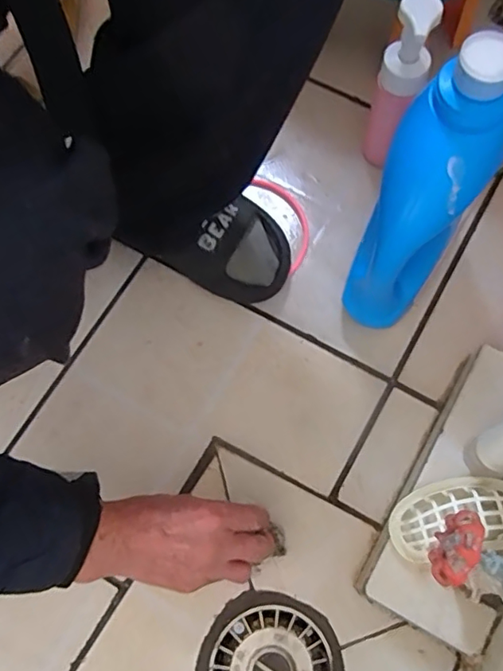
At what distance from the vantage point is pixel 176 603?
47.9cm

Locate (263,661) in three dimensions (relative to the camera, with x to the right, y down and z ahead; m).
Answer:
(0.011, 0.299, 0.465)

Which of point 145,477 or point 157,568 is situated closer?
point 157,568

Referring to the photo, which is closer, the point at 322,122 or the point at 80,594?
the point at 80,594

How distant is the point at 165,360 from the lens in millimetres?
561

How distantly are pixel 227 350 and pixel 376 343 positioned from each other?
0.520ft

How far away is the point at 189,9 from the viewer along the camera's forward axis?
1.087ft

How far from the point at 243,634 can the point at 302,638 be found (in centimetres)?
5.5

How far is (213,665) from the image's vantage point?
18.28 inches

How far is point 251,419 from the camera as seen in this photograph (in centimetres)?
54.2

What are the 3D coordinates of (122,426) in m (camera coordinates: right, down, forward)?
(-0.127, 0.092, 0.528)

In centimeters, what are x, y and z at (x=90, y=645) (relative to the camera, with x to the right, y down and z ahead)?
(-14.6, 28.3, 47.0)

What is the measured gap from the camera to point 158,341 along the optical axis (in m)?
0.568

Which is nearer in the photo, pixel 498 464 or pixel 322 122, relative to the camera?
pixel 498 464

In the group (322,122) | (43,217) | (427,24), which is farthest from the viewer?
(322,122)

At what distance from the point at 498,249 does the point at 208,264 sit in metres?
0.323

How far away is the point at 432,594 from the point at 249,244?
0.375m

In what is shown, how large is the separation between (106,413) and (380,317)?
0.293 metres

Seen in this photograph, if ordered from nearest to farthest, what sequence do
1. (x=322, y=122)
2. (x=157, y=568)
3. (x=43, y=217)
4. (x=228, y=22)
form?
(x=43, y=217) → (x=228, y=22) → (x=157, y=568) → (x=322, y=122)

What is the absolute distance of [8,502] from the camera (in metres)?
0.358

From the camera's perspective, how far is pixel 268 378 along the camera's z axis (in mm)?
556

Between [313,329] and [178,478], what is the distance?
207 mm

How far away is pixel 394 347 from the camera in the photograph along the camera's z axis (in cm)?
56.0
